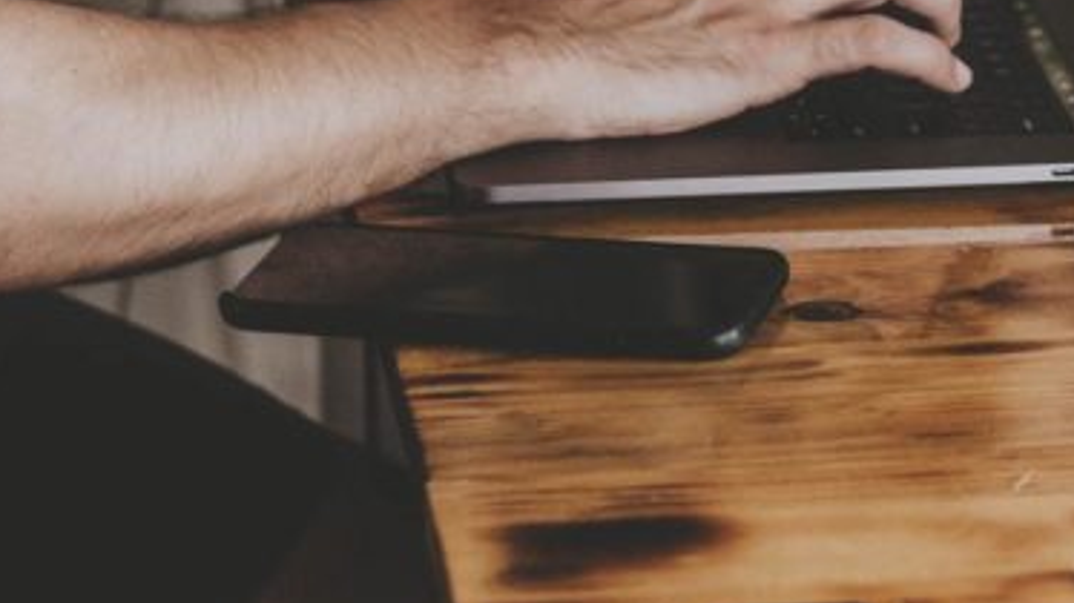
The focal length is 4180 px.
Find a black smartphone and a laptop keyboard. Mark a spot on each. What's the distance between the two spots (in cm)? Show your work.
Black smartphone: at (509, 294), depth: about 123.1 cm
Laptop keyboard: at (986, 47), depth: about 142.2 cm
Offset across the image: about 16.1 cm
Depth offset = 142.2 - 123.1 = 19.1 cm
Distance = sqrt(offset across the image^2 + depth offset^2) = sqrt(16.1^2 + 19.1^2) = 25.0 cm
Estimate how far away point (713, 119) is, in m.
1.339
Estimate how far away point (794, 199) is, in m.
1.315
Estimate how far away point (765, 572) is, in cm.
111.6
